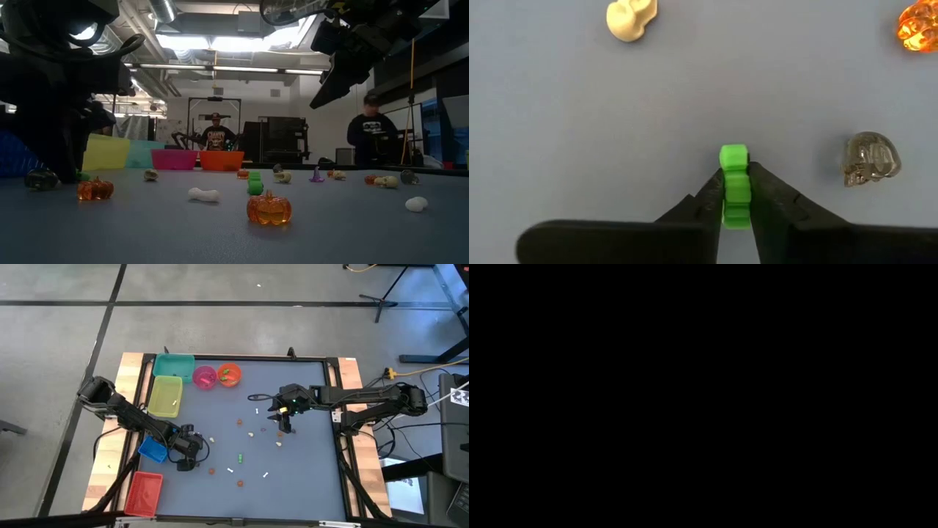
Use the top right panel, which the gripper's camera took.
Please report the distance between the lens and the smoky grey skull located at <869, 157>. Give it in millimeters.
94 millimeters
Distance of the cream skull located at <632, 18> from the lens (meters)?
0.092 meters
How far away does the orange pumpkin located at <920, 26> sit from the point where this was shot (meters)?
0.101 meters
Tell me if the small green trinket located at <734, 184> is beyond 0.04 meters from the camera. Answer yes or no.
yes
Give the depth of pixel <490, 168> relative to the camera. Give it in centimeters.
10.5 centimeters
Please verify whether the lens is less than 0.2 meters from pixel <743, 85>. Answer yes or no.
yes
